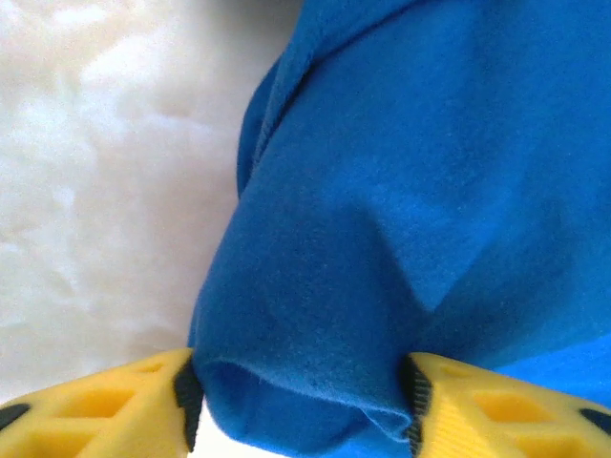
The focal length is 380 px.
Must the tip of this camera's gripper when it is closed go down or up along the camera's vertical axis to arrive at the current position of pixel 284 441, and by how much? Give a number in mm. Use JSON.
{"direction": "down", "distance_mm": 26}

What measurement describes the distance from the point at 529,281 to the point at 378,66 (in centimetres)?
7.1

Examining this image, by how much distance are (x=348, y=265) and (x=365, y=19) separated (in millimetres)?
58

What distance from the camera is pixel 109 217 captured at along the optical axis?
0.116 metres

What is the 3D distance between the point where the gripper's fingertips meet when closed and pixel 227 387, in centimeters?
1.9

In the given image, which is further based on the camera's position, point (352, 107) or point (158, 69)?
point (158, 69)

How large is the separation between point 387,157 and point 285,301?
40 millimetres

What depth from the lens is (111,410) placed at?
0.072 metres

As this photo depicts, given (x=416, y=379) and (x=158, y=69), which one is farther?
(x=158, y=69)

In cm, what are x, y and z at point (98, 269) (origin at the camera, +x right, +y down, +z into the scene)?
(-6.1, 1.1, 11.5)

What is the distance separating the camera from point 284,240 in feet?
0.277

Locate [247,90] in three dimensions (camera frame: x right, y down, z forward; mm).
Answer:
(-17, -48, 127)

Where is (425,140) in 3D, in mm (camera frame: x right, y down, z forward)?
(29, -21, 87)

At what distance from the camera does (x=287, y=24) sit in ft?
0.430

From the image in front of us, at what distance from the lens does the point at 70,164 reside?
0.370ft

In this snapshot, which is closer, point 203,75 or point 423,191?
point 423,191

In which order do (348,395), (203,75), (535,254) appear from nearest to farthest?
1. (348,395)
2. (535,254)
3. (203,75)

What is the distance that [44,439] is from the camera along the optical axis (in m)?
0.060

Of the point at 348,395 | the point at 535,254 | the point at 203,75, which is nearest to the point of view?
the point at 348,395

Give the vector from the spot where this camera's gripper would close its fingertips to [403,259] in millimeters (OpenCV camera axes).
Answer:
(25, -28, 1)

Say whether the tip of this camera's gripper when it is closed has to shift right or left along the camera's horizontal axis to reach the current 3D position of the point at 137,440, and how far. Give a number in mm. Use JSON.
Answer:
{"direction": "left", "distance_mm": 29}

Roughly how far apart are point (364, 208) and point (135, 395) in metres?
0.061

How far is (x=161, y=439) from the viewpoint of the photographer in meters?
0.074

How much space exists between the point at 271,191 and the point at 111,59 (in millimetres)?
74

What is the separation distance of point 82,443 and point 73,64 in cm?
10.7

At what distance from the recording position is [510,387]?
0.072 metres

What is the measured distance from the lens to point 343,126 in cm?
8.7
